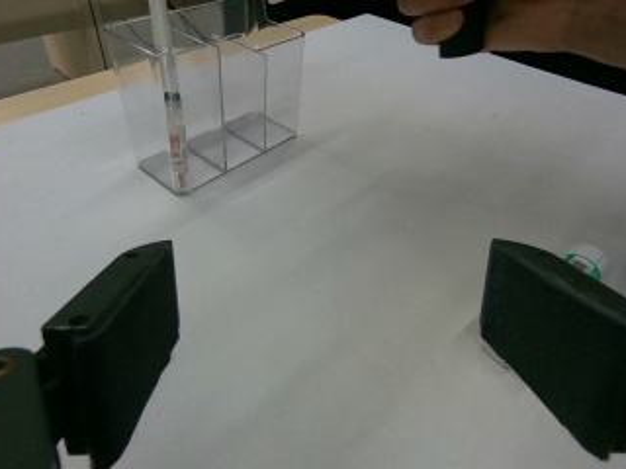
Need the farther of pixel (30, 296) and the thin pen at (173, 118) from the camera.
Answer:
the thin pen at (173, 118)
